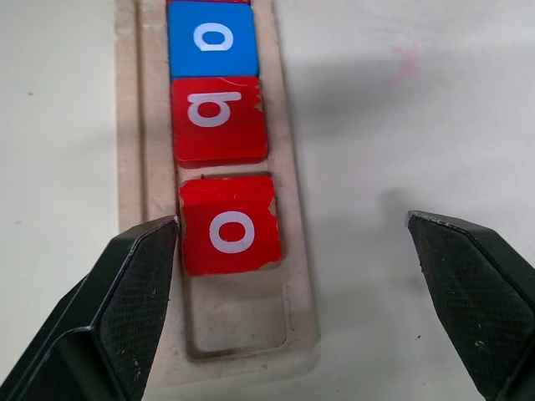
estimated width of the red block at pixel (229,217) - 31mm
the blue tile depth from viewpoint - 126mm
